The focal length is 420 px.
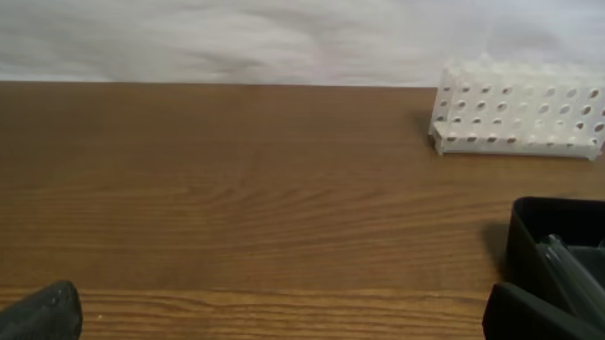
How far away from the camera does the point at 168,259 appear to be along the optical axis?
329mm

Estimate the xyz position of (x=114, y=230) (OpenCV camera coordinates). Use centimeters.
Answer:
(-16.3, 5.2, 35.3)

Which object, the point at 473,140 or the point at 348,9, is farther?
the point at 348,9

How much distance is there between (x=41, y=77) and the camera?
2.000 ft

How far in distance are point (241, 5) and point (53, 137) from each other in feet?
0.97

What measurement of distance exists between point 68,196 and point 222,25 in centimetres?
31.5

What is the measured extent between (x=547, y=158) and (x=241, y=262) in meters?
0.37

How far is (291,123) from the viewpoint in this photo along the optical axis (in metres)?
0.53

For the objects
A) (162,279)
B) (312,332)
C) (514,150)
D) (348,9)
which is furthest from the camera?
(348,9)

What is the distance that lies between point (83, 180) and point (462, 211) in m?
0.37

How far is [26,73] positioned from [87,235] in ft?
1.33

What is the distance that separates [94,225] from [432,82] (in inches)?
19.72

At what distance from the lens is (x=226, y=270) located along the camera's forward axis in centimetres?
32.3

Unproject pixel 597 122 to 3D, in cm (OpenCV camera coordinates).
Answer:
(32.0, -5.2, 46.4)

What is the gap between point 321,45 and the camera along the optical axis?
0.60 m

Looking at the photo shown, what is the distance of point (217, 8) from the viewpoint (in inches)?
21.99

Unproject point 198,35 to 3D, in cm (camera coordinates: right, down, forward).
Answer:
(-15.0, -19.2, 57.9)

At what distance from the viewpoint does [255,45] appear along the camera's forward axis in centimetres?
59.2

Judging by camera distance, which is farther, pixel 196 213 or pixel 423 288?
pixel 196 213

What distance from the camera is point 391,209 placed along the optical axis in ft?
1.29

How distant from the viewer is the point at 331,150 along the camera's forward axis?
47.6cm

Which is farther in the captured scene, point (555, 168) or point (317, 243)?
point (555, 168)

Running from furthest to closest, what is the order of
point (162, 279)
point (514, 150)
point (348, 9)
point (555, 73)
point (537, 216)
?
point (348, 9) > point (514, 150) > point (555, 73) > point (537, 216) > point (162, 279)
